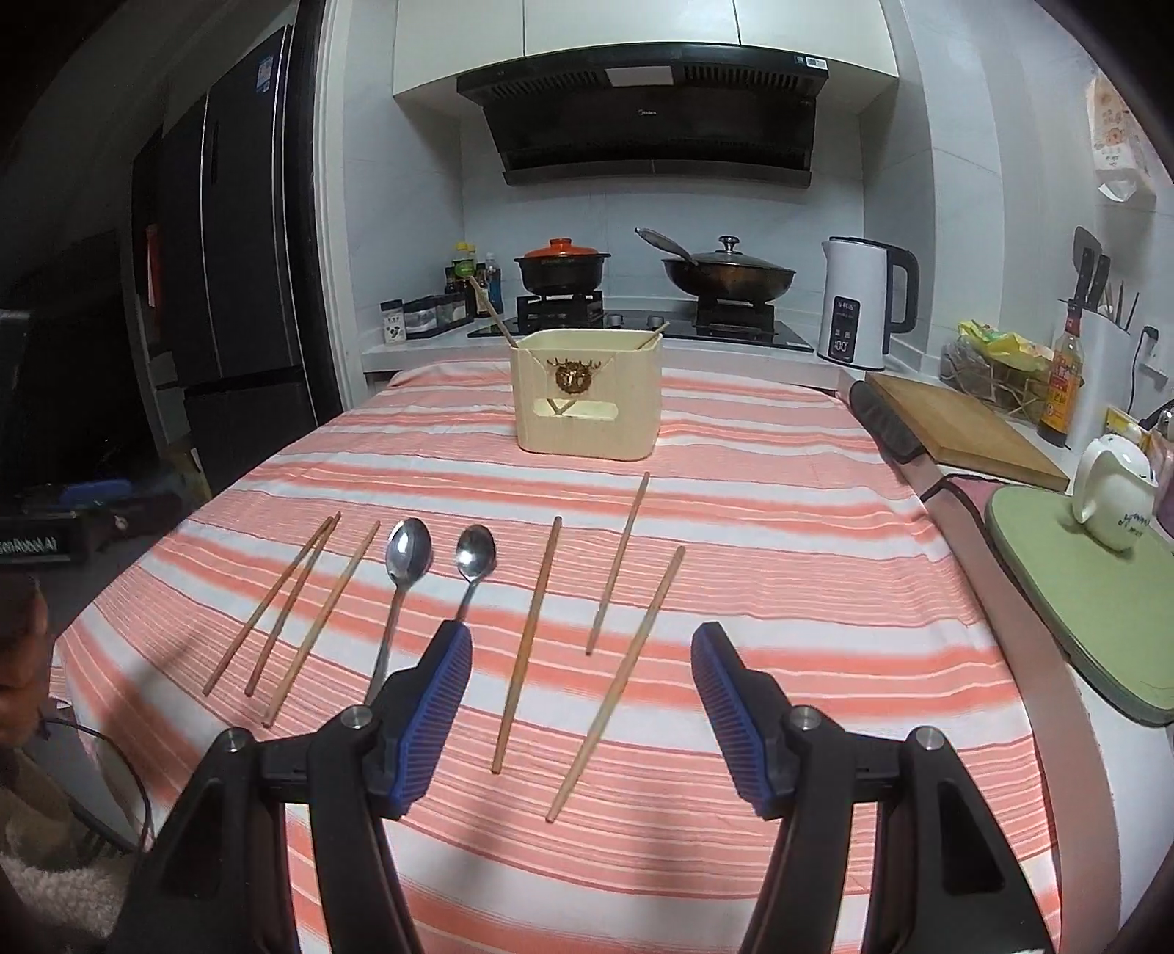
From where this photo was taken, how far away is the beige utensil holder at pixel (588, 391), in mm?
472 mm or so.
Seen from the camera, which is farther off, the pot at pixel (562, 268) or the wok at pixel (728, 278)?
The pot is farther.
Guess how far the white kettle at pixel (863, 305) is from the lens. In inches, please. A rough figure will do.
25 in, roughly.
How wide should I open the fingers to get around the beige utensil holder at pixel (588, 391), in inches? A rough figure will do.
About 7 in across.
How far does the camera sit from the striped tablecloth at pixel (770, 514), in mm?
Around 393 mm.
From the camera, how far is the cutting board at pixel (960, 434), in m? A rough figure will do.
The camera is 0.37 m from the cutting board at pixel (960, 434).
